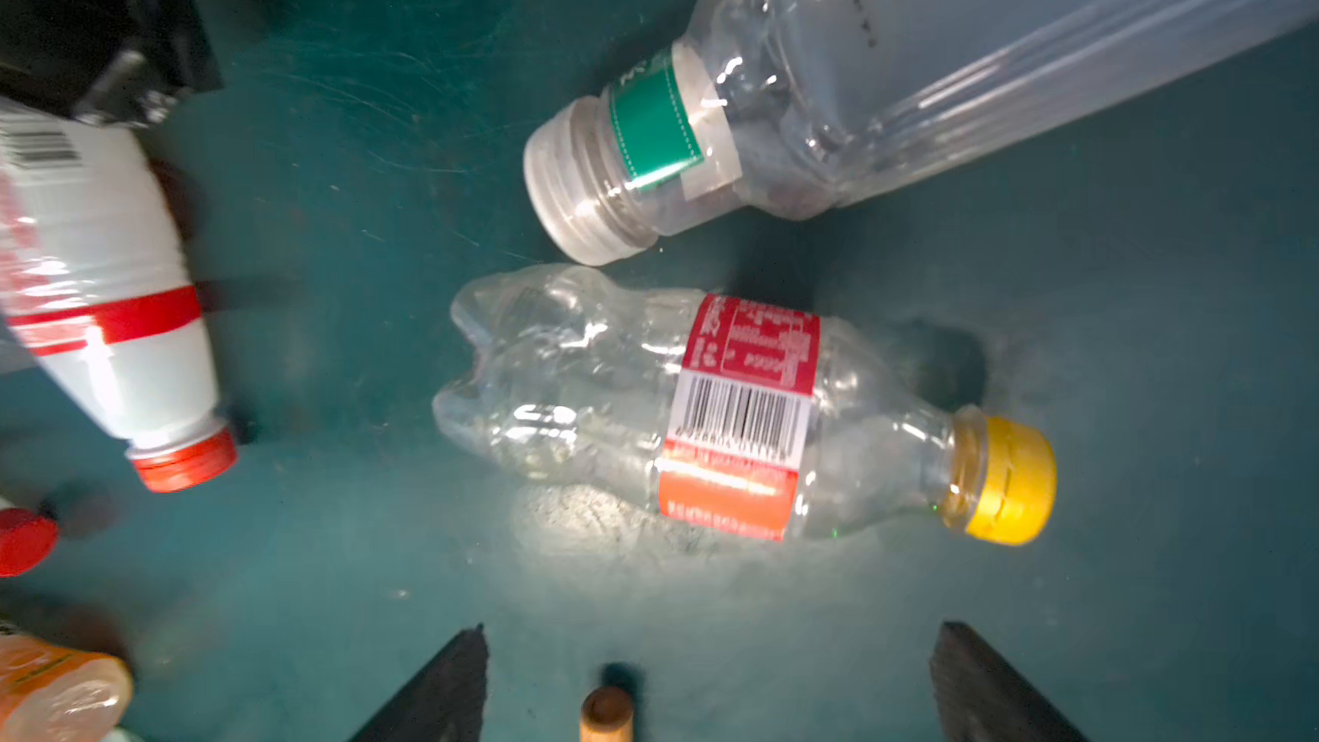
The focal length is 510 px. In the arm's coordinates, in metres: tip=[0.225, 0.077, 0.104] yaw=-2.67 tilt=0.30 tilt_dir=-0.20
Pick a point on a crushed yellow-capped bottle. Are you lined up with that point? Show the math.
Crushed yellow-capped bottle: at (721, 410)
Spot straight below the gripper: (722, 539)
Error right in the image ≈ 0.000 m
Error up in the image ≈ 0.033 m
Image right, in the arm's axes = (cos(yaw), sin(yaw)) = (cos(-2.67), sin(-2.67)) = (-0.891, -0.454)
Image up, in the arm's axes = (-sin(yaw), cos(yaw)) = (0.454, -0.891)
Move = error right · image right + error up · image up = 0.000 · (-0.891, -0.454) + 0.033 · (0.454, -0.891) = (0.015, -0.029) m
New position = tip + move = (0.225, 0.077) + (0.015, -0.029) = (0.240, 0.048) m
Length of the move = √(0.015² + (-0.029)²) = 0.033 m
Lined up (within 0.02 m)? 0.033 ≥ 0.02, so no
